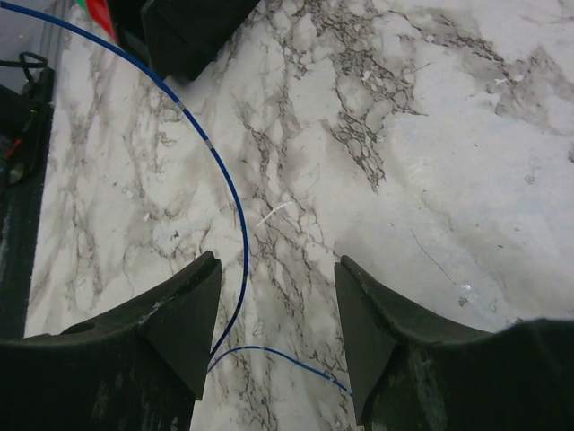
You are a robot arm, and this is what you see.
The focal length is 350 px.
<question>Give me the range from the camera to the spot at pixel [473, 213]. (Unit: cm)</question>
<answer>approx. 19.1cm</answer>
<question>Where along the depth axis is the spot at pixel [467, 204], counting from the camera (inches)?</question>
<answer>approx. 7.6in</answer>
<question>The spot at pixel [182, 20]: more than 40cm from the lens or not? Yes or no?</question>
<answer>no</answer>
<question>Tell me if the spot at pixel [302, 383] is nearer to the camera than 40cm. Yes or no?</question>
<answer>yes</answer>
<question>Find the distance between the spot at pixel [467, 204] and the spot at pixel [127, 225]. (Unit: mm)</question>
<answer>approx. 287mm</answer>
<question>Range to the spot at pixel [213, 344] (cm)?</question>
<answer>approx. 24.4cm</answer>
